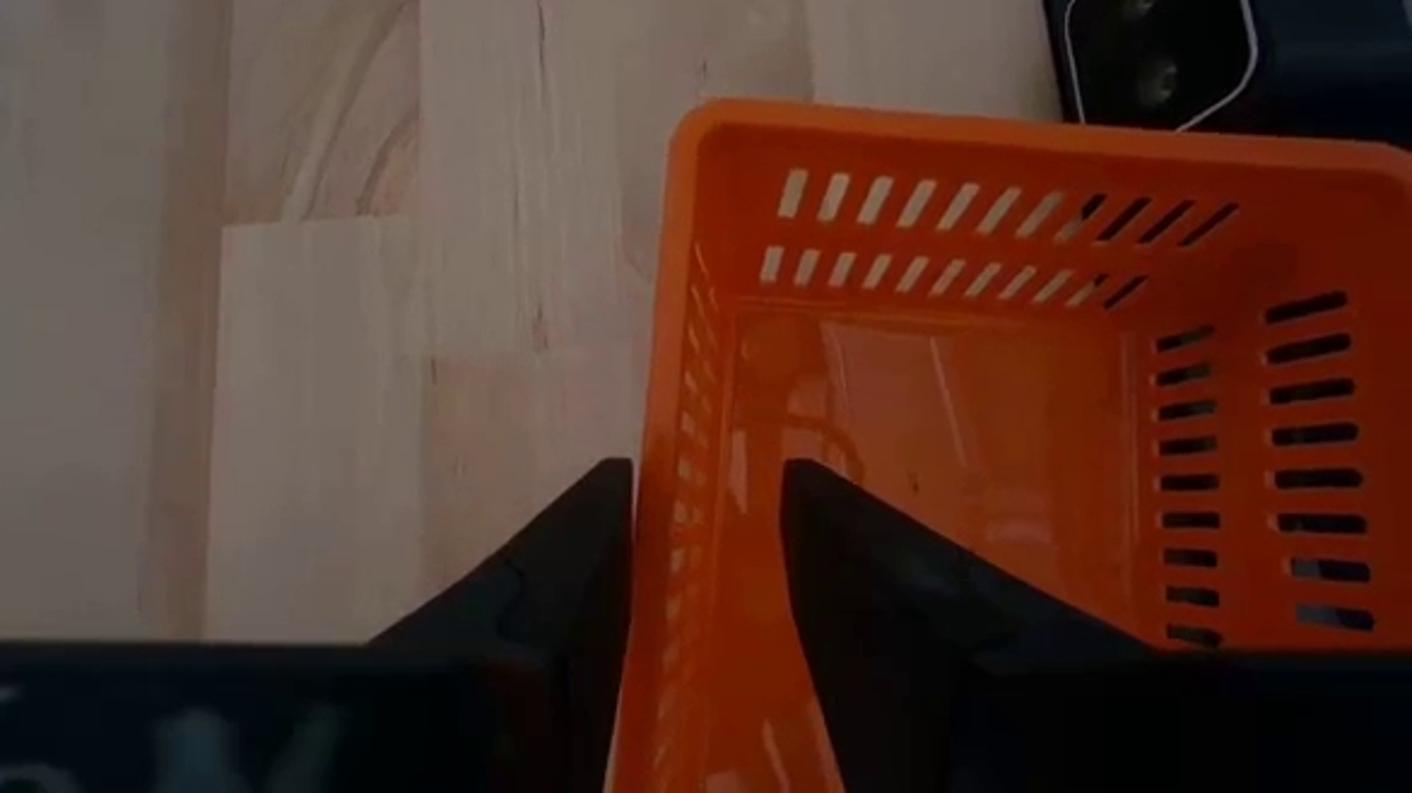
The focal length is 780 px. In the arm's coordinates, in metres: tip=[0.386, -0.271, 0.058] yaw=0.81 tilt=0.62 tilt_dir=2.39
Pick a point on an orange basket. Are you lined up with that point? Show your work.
Orange basket: pixel (1056, 321)
Spot straight below the gripper: (699, 527)
Offset right in the image ≈ 0.077 m
Offset up in the image ≈ 0.043 m
Image right, in the arm's axes = (cos(yaw), sin(yaw)) = (cos(0.81), sin(0.81)) = (0.689, 0.724)
Image up, in the arm's axes = (-sin(yaw), cos(yaw)) = (-0.724, 0.689)
Move = offset right · image right + offset up · image up = 0.077 · (0.689, 0.724) + 0.043 · (-0.724, 0.689) = (0.022, 0.085) m
Goal = tip + move = (0.386, -0.271) + (0.022, 0.085) = (0.408, -0.186) m
Distance to move = √(0.022² + 0.085²) = 0.088 m
Lined up (within 0.02 m)? 0.088 ≥ 0.02, so no
